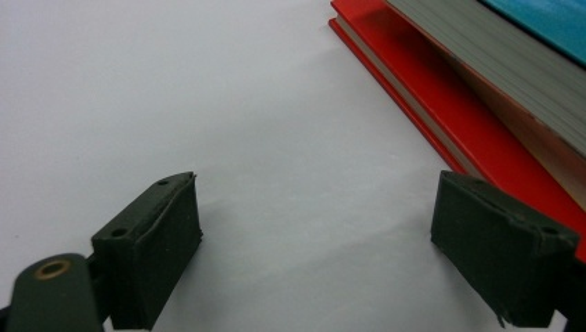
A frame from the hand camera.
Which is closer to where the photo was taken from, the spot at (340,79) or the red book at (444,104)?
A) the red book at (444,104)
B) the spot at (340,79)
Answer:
A
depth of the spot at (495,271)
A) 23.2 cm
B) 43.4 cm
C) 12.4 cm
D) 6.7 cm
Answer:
D
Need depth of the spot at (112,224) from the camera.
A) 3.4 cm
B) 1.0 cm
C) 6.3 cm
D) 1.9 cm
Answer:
C
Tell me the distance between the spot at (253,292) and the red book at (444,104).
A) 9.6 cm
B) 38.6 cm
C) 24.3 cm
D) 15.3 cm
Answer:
A
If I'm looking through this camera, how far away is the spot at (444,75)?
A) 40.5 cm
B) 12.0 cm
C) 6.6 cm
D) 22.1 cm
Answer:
B
